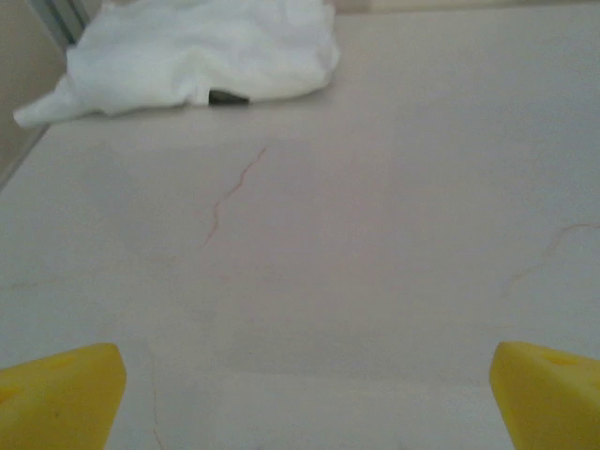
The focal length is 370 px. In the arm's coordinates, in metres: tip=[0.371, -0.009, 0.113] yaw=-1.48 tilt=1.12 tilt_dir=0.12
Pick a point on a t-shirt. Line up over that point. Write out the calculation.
T-shirt: pixel (197, 56)
Where the gripper would land: (319, 430)
Gap right in the image ≈ -0.089 m
Gap up in the image ≈ 0.261 m
Image right, in the arm's axes = (cos(yaw), sin(yaw)) = (cos(-1.48), sin(-1.48)) = (0.091, -0.996)
Image up, in the arm's axes = (-sin(yaw), cos(yaw)) = (0.996, 0.091)
Move = gap right × image right + gap up × image up = -0.089 × (0.091, -0.996) + 0.261 × (0.996, 0.091) = (0.252, 0.112) m
New position = tip + move = (0.371, -0.009) + (0.252, 0.112) = (0.623, 0.103) m
Distance to move = √(0.252² + 0.112²) = 0.276 m
Lined up before moving (within 0.02 m)? 0.276 ≥ 0.02, so no
